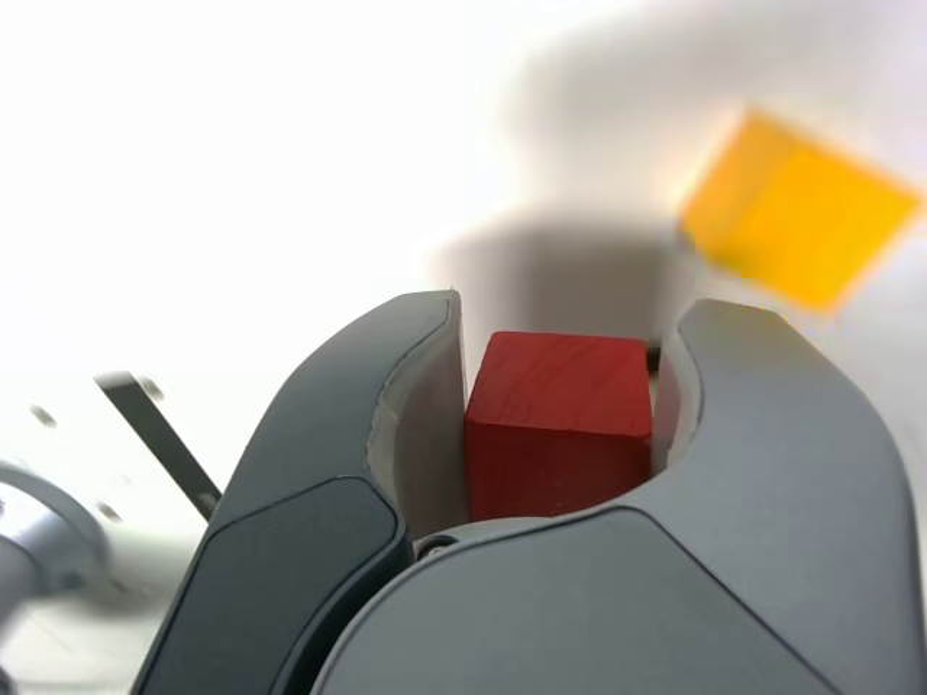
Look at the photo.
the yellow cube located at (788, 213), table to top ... 4.3 cm.
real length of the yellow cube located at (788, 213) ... 5.3 cm.
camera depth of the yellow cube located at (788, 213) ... 15.1 cm.
